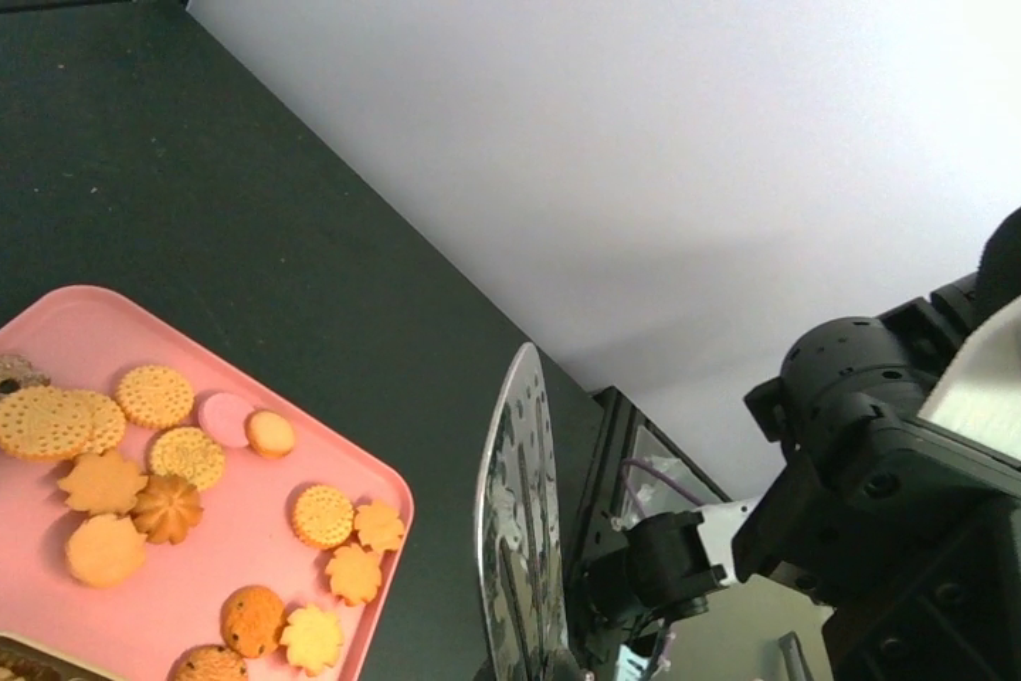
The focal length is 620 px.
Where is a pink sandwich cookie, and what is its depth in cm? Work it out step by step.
Pixel: (226, 407)
Endpoints: (220, 443), (229, 393)
Size in pixels = sqrt((229 - 220)^2 + (443 - 393)^2) = 51 px
Physical size ≈ 3.8 cm
Depth = focal length * physical size / size in pixels = 620 * 3.8 / 51 = 46.2 cm
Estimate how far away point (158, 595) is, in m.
0.37
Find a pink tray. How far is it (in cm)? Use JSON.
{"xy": [125, 627], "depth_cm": 34.9}
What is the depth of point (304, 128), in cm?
69.7
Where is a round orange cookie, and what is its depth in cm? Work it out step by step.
Pixel: (322, 514)
Endpoints: (322, 485), (322, 548)
Size in pixels = 548 - 485 = 63 px
Physical size ≈ 4.6 cm
Depth = focal length * physical size / size in pixels = 620 * 4.6 / 63 = 45.3 cm
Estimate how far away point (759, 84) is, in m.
0.62
